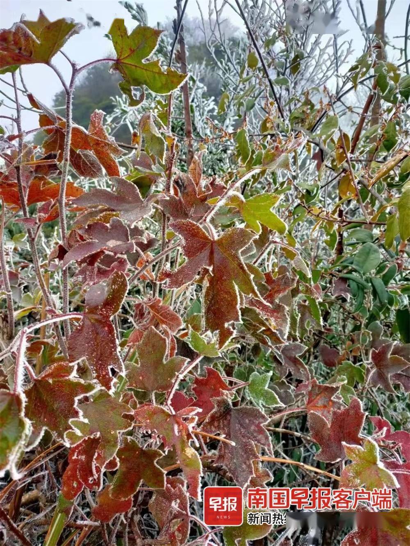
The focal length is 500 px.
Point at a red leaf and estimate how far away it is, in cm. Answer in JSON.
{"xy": [100, 329], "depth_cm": 33.6}
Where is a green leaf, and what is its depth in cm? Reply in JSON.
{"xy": [137, 57], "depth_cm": 38.1}
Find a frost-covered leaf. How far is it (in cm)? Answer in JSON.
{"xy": [219, 273], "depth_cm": 35.2}
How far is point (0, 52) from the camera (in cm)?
34.0
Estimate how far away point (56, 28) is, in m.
0.336
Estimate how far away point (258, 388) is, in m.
0.466
